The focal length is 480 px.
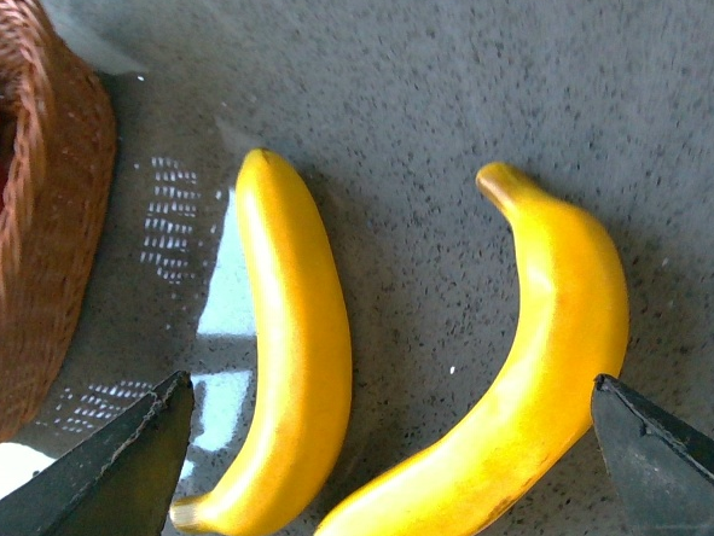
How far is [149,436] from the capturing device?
0.258 ft

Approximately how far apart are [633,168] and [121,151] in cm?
28.7

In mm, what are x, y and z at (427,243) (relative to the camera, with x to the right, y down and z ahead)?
(32, -11, 222)

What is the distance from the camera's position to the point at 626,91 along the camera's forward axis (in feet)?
0.652

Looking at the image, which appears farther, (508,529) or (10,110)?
(10,110)

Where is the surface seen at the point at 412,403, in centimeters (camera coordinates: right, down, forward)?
(2.5, 6.1, 21.4)

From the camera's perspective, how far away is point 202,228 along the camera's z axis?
0.272 meters

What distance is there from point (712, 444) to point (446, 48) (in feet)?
0.673

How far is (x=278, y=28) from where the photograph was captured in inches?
10.72

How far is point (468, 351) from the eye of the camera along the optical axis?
208mm

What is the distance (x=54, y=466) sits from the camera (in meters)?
0.069

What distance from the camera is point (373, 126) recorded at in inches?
9.47

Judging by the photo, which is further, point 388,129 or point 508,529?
point 388,129

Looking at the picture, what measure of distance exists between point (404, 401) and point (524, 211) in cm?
9.7

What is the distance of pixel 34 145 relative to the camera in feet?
0.758

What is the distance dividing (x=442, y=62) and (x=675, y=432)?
0.650ft

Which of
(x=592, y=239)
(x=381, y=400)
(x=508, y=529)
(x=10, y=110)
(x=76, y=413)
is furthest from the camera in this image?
(x=10, y=110)

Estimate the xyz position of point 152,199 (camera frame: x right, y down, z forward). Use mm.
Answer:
(-123, -41, 290)

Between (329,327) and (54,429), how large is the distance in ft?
0.693

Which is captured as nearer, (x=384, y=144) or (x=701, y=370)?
(x=701, y=370)

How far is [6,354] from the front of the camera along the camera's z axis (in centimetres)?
24.5

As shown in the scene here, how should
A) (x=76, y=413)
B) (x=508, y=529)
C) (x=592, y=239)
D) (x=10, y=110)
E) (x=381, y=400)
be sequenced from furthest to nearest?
(x=10, y=110)
(x=76, y=413)
(x=381, y=400)
(x=508, y=529)
(x=592, y=239)

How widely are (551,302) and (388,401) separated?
3.46 inches
